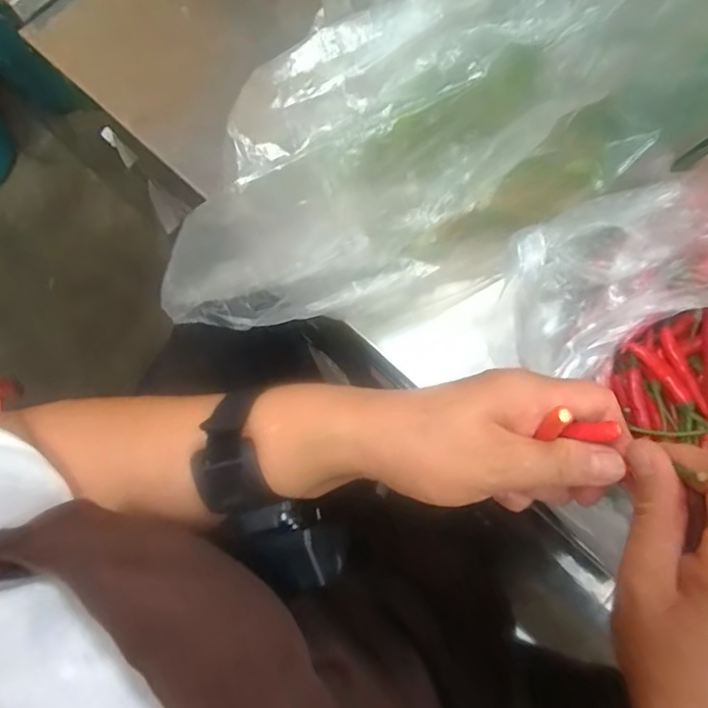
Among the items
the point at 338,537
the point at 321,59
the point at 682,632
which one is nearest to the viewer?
the point at 682,632

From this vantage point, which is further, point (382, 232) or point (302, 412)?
point (382, 232)

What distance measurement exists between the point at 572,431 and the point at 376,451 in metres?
0.086

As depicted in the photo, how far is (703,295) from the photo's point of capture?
0.269 meters

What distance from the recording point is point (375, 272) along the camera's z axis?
30.7 centimetres

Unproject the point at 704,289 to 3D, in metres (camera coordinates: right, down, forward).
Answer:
(0.172, -0.031, 0.268)

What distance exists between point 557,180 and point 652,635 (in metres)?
0.220

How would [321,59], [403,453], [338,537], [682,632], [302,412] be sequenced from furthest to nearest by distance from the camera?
[338,537] → [302,412] → [403,453] → [321,59] → [682,632]

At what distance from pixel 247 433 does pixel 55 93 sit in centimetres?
150.7

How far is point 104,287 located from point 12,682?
1.202 meters

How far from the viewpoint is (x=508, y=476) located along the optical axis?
0.765 feet

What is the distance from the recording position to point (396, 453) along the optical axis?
0.793ft

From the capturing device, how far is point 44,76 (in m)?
1.414

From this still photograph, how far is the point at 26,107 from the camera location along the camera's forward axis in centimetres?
146.7

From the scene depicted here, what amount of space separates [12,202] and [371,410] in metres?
1.501

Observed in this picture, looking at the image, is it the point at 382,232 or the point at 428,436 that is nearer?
the point at 428,436

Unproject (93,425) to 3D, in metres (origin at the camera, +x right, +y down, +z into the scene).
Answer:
(-0.135, 0.037, 0.310)

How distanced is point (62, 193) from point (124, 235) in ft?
0.801

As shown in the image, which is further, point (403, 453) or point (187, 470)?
point (187, 470)

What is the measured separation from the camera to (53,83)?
4.687 ft

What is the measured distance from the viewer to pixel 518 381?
246 millimetres

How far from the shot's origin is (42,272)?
1362 mm

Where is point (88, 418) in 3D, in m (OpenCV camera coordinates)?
(-0.139, 0.034, 0.314)
